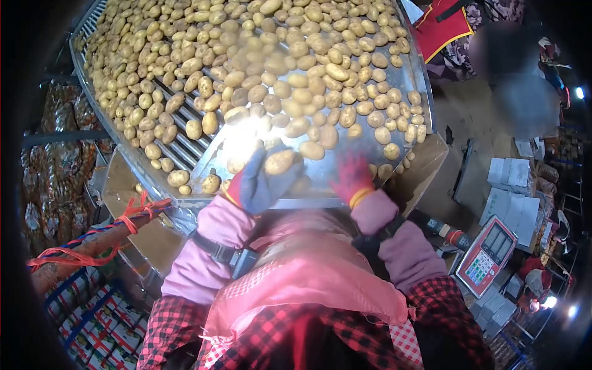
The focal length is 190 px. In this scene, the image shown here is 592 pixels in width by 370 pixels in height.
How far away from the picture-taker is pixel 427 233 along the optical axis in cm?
132.3

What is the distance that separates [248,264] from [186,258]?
0.380 ft

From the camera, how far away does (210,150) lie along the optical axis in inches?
17.11

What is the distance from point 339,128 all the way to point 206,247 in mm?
412

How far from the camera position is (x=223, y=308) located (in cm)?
18.3

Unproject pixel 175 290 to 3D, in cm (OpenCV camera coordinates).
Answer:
(-20.8, 15.8, 21.7)

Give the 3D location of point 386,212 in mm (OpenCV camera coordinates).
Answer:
(157, 42, 348)

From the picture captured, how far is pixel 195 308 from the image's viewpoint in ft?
0.669

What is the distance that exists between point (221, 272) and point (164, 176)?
1.099ft

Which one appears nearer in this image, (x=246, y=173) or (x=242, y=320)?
(x=242, y=320)

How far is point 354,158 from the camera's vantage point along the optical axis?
1.407 ft

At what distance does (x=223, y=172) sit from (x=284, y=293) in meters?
0.385

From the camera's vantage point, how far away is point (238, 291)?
215 millimetres

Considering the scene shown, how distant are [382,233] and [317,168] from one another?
235 millimetres

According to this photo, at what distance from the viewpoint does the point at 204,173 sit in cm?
45.0

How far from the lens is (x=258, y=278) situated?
222 millimetres

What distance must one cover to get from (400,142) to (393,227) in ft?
0.915

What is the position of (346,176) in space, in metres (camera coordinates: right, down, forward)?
(0.090, -0.032, 0.424)

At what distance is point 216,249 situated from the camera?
29.0 cm
